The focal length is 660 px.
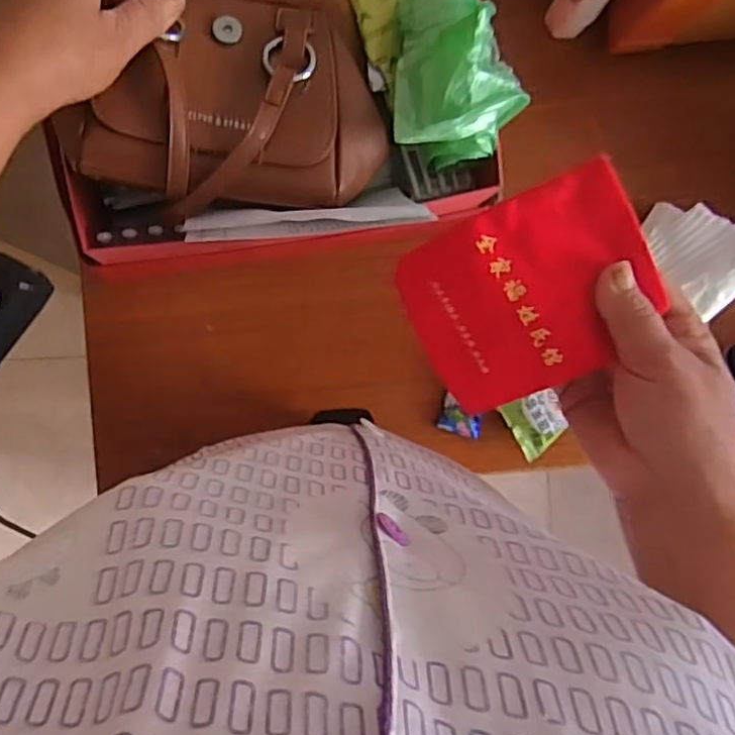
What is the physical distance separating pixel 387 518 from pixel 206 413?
11.32 inches

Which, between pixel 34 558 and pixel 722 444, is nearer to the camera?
pixel 34 558

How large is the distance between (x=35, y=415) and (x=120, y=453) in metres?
0.771

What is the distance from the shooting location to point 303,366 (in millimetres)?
540

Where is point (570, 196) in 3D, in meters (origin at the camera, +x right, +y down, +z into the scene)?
(0.095, -0.086, 0.357)

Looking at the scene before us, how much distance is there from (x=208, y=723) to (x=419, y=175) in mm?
375

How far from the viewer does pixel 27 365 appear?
1.130 metres

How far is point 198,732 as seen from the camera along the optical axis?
0.553 feet

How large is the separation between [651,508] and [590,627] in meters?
0.136

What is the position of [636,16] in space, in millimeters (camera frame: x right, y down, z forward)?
(182, -251, 519)

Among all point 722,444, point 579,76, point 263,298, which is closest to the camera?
point 722,444

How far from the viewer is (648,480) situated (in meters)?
0.364

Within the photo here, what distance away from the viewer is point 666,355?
0.348 meters

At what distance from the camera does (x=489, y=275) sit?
14.39 inches

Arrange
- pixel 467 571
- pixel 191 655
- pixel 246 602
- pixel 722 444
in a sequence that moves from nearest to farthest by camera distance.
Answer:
1. pixel 191 655
2. pixel 246 602
3. pixel 467 571
4. pixel 722 444

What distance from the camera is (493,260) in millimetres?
364

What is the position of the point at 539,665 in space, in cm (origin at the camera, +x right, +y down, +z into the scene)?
(5.0, 9.3, 22.2)

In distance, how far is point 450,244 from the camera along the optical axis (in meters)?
0.366

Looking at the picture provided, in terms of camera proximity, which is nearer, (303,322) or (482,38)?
(482,38)

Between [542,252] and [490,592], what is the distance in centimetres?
18.2

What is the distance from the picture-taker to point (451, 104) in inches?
16.13

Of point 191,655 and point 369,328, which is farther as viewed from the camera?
point 369,328

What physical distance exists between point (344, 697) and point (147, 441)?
373 mm
